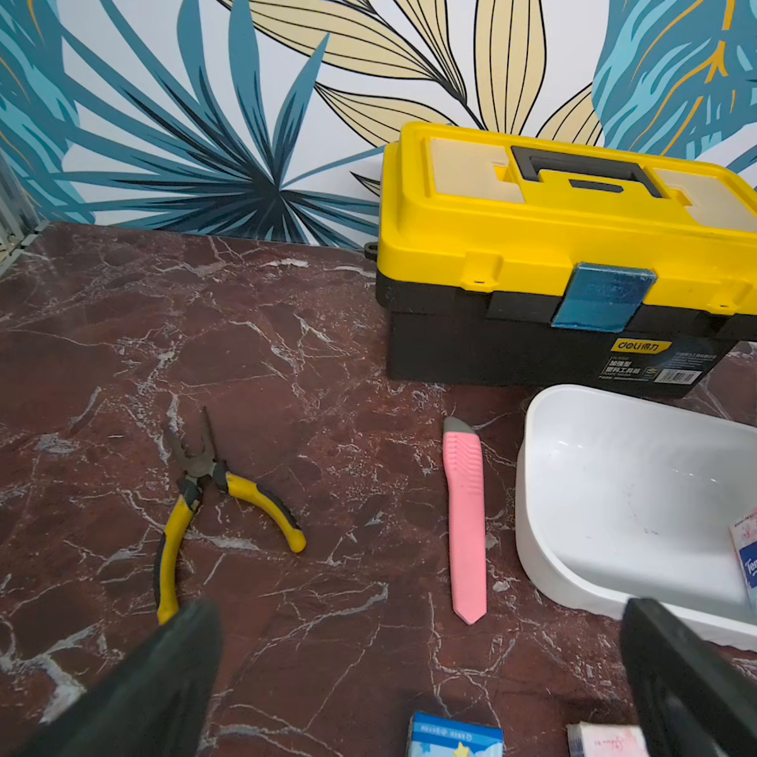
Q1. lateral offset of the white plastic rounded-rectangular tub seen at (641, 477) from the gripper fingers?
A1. Roughly 205 mm to the right for the white plastic rounded-rectangular tub seen at (641, 477).

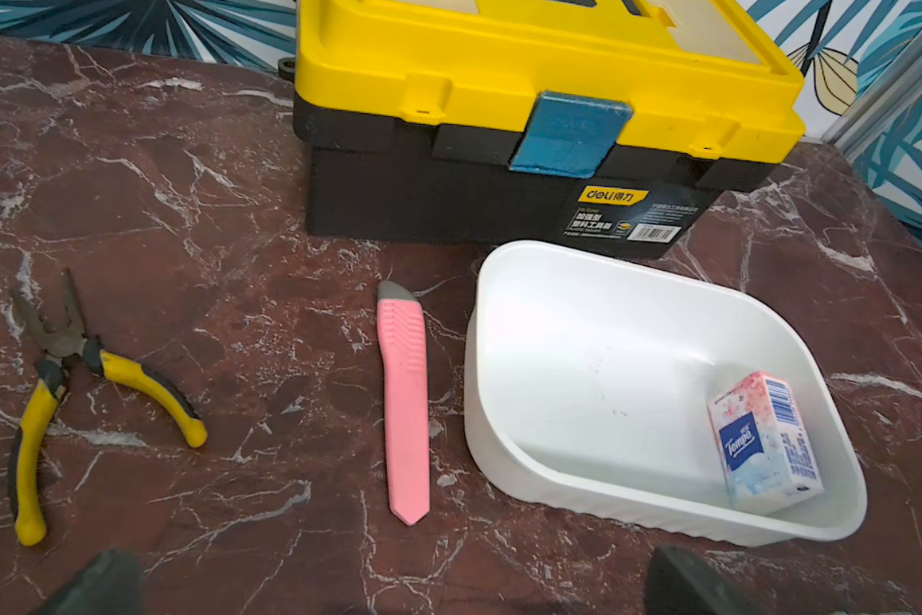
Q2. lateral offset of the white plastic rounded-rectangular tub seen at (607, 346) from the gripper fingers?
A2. Roughly 171 mm to the right for the white plastic rounded-rectangular tub seen at (607, 346).

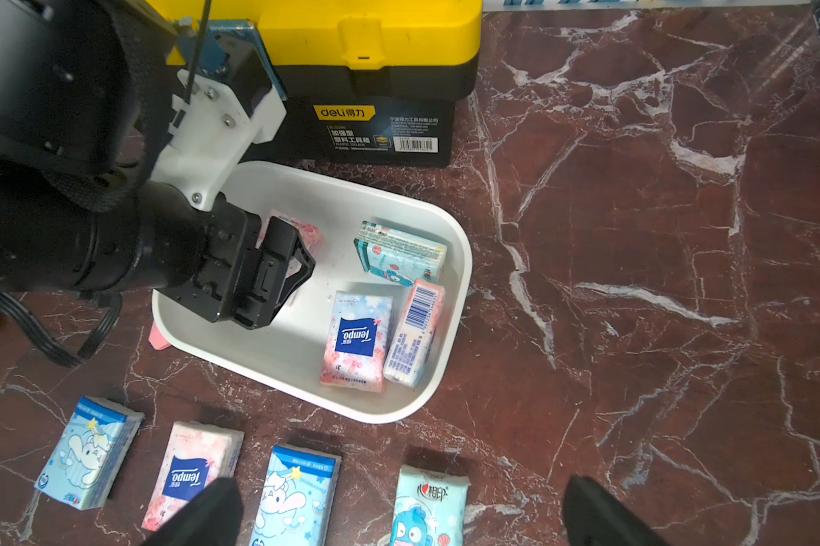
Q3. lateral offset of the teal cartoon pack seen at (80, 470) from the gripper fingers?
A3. Roughly 266 mm to the left for the teal cartoon pack seen at (80, 470).

